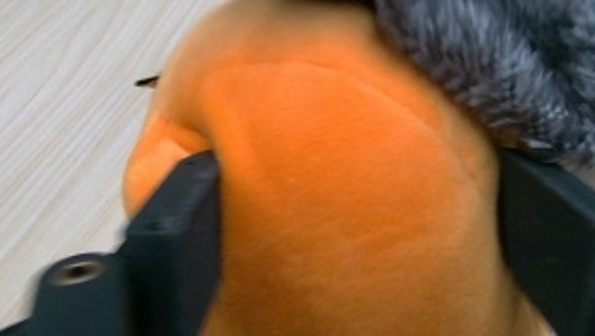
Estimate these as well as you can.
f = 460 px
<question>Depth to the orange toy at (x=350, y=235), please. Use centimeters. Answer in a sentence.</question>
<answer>The distance from the camera to the orange toy at (x=350, y=235) is 7.8 centimeters.</answer>
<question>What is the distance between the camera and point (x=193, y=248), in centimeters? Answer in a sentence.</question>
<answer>Along the camera's viewing axis, point (x=193, y=248) is 7.2 centimeters out.</answer>
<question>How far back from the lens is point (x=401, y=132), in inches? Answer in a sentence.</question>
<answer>Along the camera's viewing axis, point (x=401, y=132) is 3.0 inches out.</answer>
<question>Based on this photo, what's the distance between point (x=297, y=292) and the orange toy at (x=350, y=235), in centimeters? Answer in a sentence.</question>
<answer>The direct distance between point (x=297, y=292) and the orange toy at (x=350, y=235) works out to 1.4 centimeters.</answer>
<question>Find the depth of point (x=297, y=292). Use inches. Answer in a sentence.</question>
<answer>In camera coordinates, point (x=297, y=292) has a depth of 3.2 inches.</answer>
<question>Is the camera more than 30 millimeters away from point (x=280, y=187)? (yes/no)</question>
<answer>Yes.</answer>
